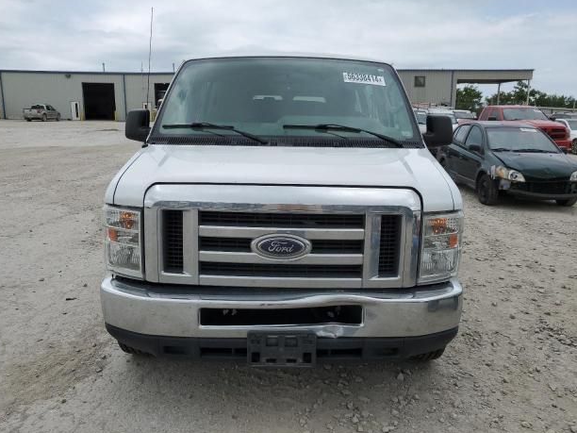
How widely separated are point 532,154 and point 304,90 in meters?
7.38

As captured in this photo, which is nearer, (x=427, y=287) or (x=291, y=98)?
(x=427, y=287)

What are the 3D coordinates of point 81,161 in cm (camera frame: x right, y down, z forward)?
(-610, -161, 1542)

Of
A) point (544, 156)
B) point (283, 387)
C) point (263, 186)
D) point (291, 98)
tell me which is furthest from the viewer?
point (544, 156)

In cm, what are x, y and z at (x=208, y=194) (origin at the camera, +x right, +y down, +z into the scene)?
(-41, -11, 269)

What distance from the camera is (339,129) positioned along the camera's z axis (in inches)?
146

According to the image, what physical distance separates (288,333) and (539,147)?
926cm

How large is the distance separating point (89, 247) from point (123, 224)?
151 inches

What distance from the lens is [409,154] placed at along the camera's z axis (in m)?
3.44

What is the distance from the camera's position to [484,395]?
3.26 m

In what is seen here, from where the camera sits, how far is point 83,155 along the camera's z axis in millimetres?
17431

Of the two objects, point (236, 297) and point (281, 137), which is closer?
point (236, 297)

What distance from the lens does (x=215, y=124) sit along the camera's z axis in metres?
3.75

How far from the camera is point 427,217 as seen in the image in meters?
2.77

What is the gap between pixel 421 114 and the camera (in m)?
21.3

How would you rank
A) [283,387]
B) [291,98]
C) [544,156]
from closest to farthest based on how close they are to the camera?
1. [283,387]
2. [291,98]
3. [544,156]

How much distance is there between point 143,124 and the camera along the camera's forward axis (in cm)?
416

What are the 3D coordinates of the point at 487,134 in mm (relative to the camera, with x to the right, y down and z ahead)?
(4006, -1648, 10452)

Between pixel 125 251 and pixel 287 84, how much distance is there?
1.92 m

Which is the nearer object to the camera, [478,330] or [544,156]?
[478,330]

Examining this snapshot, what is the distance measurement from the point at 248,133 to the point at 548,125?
16.6 m

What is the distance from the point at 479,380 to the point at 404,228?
141 cm

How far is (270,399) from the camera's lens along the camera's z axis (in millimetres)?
3181
